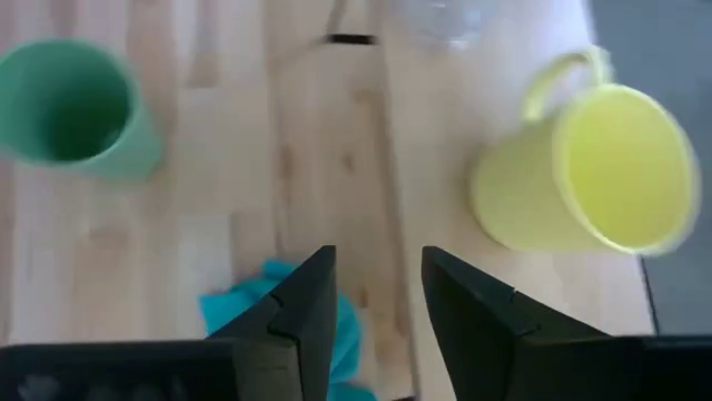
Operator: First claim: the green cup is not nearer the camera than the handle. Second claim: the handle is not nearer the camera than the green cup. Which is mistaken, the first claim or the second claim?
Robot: the second claim
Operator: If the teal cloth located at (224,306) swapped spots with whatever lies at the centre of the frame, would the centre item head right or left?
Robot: left
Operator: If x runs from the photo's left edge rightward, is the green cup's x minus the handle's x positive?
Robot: no
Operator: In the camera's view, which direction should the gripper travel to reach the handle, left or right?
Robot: right
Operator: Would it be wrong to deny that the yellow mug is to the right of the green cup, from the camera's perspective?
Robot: yes
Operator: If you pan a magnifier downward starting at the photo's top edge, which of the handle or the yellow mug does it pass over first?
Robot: the handle
